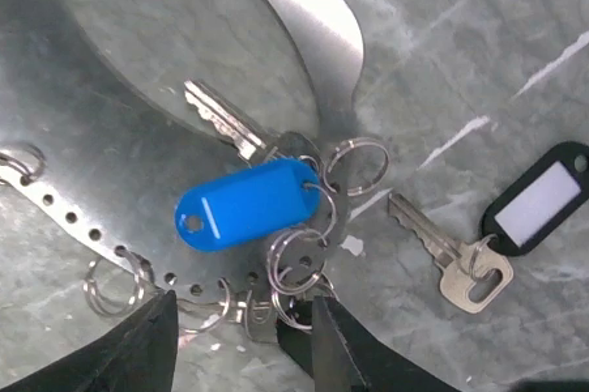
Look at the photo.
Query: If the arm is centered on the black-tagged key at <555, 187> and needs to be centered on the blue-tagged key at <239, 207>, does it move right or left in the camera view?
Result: left
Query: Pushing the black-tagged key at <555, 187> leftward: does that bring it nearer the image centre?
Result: yes
